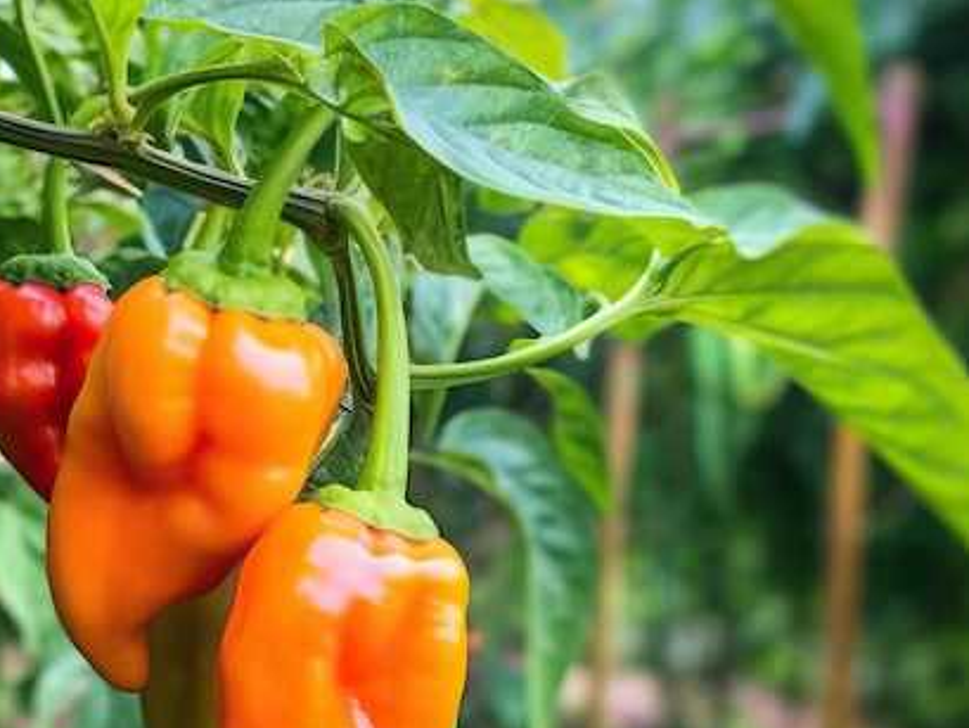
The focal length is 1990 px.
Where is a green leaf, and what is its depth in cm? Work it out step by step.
Pixel: (486, 112)
Edges: (330, 36), (695, 216)
Apparent size = sqrt((695 - 330)^2 + (216 - 36)^2) = 407 px
Physical size ≈ 5.8 cm
Distance = focal length * physical size / apparent size = 1990 * 5.8 / 407 = 28.4 cm
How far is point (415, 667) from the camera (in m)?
0.299
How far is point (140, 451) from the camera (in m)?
0.299
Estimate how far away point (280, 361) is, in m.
0.295
